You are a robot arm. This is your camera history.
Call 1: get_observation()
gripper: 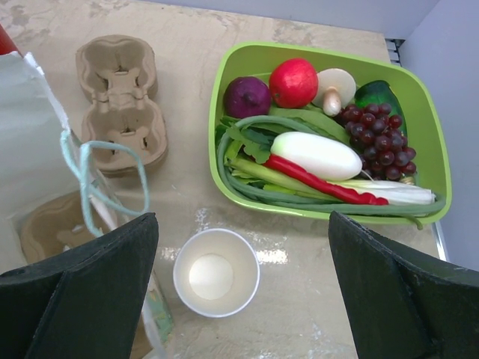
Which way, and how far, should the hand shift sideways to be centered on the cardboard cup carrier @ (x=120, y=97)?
16.9 centimetres left

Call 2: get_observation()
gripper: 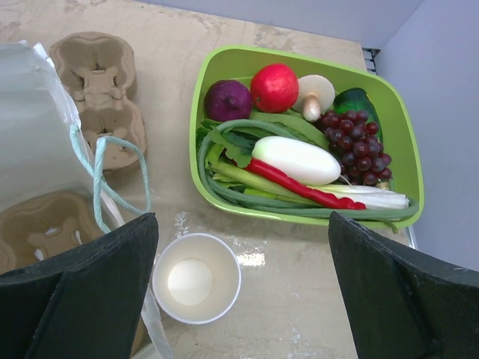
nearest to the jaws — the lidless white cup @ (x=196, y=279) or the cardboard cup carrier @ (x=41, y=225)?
the lidless white cup

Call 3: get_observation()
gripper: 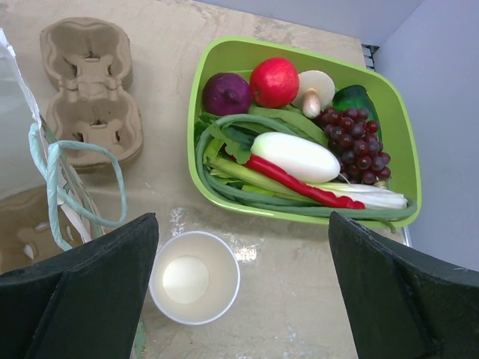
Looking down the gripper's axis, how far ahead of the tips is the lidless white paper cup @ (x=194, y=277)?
about 7.0 centimetres

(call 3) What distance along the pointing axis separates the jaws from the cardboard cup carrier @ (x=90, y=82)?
about 24.7 centimetres

